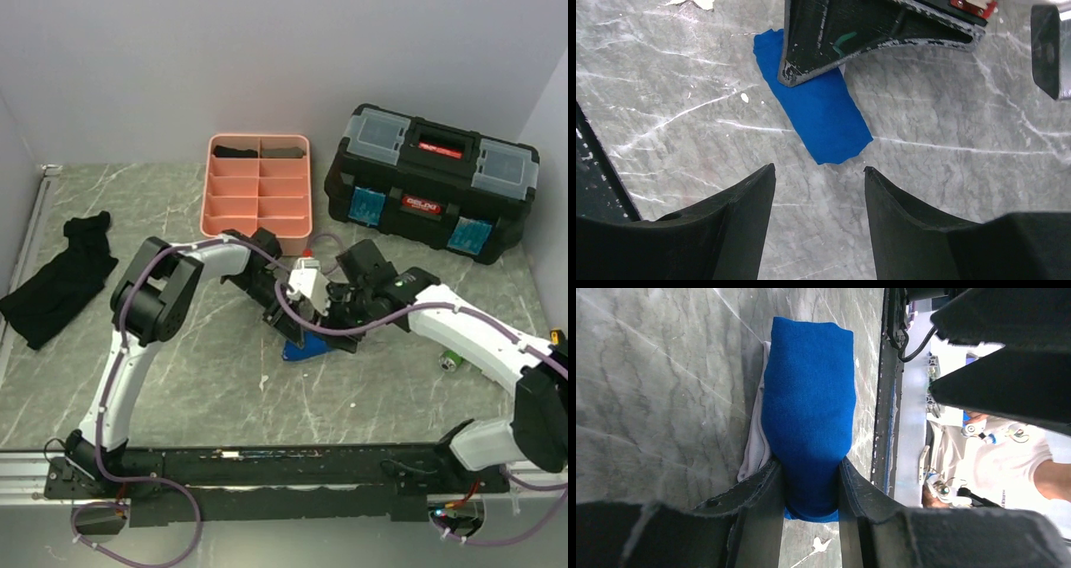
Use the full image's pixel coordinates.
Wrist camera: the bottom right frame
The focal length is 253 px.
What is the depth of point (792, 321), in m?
0.11
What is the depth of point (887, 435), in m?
0.38
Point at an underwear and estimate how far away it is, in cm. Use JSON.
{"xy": [809, 393], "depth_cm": 11.7}
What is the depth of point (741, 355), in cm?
12.4
